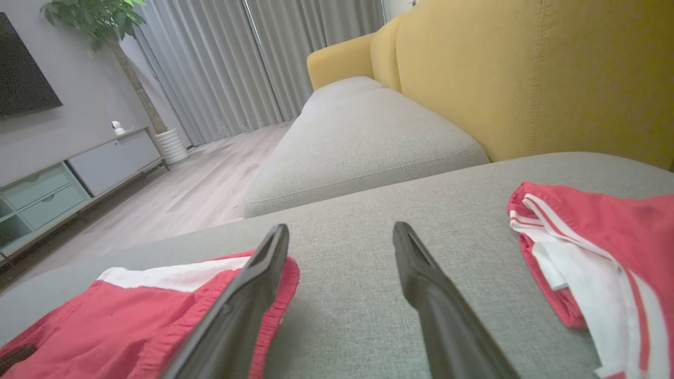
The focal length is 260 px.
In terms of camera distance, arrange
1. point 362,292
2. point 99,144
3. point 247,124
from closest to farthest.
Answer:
point 362,292 < point 99,144 < point 247,124

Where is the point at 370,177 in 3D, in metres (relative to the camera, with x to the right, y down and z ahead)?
(0.066, -0.067, 0.525)

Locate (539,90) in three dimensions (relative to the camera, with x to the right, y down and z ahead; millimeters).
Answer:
(324, -193, 403)

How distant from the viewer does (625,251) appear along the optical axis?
150mm

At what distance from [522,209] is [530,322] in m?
0.10

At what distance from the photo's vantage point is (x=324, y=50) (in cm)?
247.0

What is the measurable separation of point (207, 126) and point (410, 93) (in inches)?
126.75

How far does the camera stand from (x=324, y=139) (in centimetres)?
70.0

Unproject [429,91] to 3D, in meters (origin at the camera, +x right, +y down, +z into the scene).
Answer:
(0.315, -0.411, 0.886)

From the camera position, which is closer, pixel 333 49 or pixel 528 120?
pixel 528 120

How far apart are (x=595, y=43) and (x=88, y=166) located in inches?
107.32

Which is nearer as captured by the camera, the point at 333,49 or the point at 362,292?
the point at 362,292

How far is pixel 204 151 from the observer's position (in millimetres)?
3130

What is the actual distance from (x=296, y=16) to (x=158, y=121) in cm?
199.5

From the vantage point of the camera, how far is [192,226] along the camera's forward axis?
4.498ft

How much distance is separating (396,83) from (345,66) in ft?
3.94

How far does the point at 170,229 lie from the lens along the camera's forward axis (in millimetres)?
1401

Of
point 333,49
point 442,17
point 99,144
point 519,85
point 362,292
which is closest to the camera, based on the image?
point 362,292

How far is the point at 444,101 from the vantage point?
0.77 metres

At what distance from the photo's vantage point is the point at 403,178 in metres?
0.52

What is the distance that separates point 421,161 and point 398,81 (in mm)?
1117

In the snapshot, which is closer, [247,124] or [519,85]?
[519,85]

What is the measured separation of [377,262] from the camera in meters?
0.23
